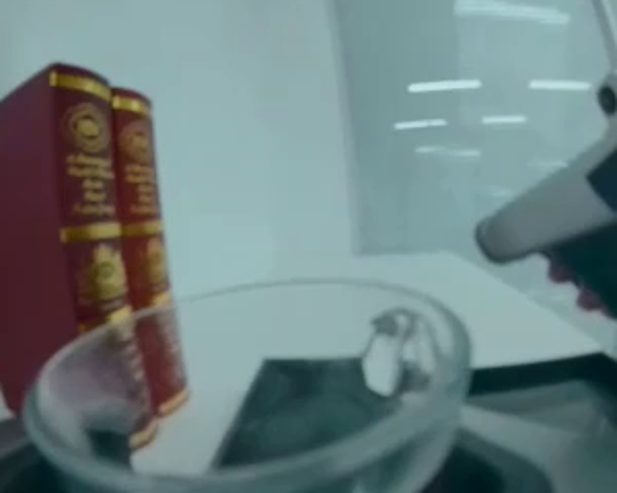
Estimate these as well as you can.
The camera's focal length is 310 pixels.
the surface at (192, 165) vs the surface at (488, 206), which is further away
The surface at (488, 206).
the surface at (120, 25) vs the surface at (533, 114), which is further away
The surface at (533, 114).
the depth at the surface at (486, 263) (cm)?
Around 99.6 cm.
